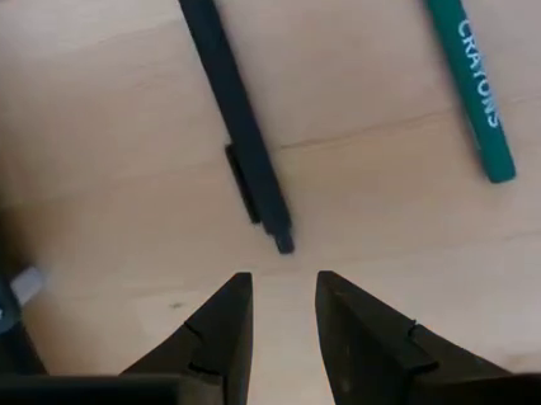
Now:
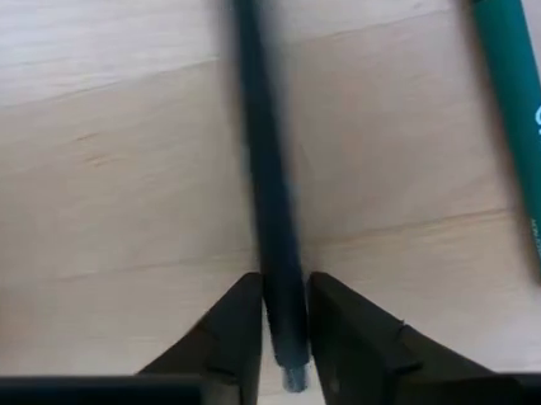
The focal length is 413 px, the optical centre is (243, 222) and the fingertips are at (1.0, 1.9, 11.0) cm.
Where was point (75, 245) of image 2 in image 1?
[124, 156]
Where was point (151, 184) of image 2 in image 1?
[180, 104]
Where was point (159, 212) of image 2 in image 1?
[186, 126]
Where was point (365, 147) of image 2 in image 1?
[332, 70]
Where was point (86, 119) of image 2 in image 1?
[132, 56]
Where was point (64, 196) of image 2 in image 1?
[115, 117]
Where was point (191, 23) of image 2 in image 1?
out of view
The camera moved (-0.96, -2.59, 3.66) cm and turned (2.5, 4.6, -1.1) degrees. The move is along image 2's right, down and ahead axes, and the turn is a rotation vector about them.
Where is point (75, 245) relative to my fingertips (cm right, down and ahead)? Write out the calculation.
In image 1: (124, 156)
Lens distortion: small
With the camera's turn undone = (124, 156) rotated by (-2.5, -4.6, 1.1) degrees = (89, 170)
Parallax in y = 170 - 245 = -75 px
Pixels from centre = 170 - 222 = -52 px
Depth = (focal length * move down - pixels from centre * move ahead) / parallax = (413 * (-2.59) - (-52) * 3.66) / (-75) = (-1069.67 - (-190.32)) / (-75) = -879.35 / (-75) = 11.7 cm
Right of the camera = (x - centre x) * depth / focal length = (75 - 243) * 11.7 / 413 = -4.8 cm
Down from the camera = (y - centre y) * depth / focal length = (245 - 222) * 11.7 / 413 = 0.7 cm
From the fingertips = (right, down, depth) - fingertips = (-4.8, 0.7, 11.7) - (1.0, 1.9, 11.0) = (-5.8, -1.2, 0.7) cm
Between the fingers? no
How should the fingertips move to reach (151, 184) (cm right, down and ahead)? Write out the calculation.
In image 1: (180, 104)
Lens distortion: small
With the camera's turn undone = (180, 104) rotated by (-2.5, -4.6, 1.1) degrees = (149, 120)
Parallax in y = 120 - 184 = -64 px
Pixels from centre = 120 - 222 = -102 px
Depth = (focal length * move down - pixels from centre * move ahead) / parallax = (413 * (-2.59) - (-102) * 3.66) / (-64) = (-1069.67 - (-373.32)) / (-64) = -696.35 / (-64) = 10.9 cm
Right of the camera = (x - centre x) * depth / focal length = (151 - 243) * 10.9 / 413 = -2.4 cm
Down from the camera = (y - centre y) * depth / focal length = (184 - 222) * 10.9 / 413 = -1.0 cm
From the fingertips = (right, down, depth) - fingertips = (-2.4, -1.0, 10.9) - (1.0, 1.9, 11.0) = (-3.4, -2.9, -0.1) cm
Between the fingers? no
